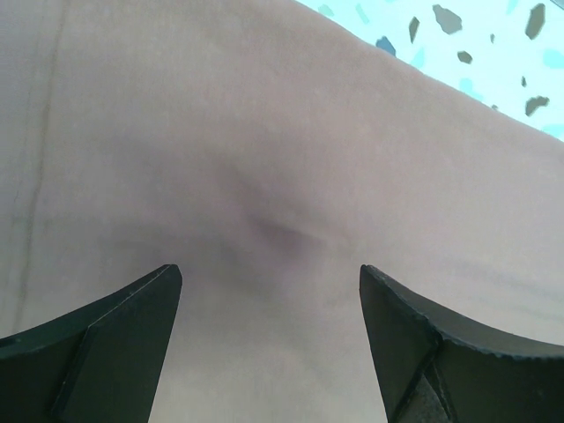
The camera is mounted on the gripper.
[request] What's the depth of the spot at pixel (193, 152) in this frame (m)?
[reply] ~0.159 m.
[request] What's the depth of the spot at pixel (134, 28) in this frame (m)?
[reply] ~0.144 m.
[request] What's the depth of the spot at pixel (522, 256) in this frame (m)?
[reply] ~0.226 m.
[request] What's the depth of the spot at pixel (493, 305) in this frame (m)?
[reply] ~0.227 m.
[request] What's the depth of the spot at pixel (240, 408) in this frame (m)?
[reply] ~0.188 m.
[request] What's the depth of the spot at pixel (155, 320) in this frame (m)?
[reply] ~0.118 m.
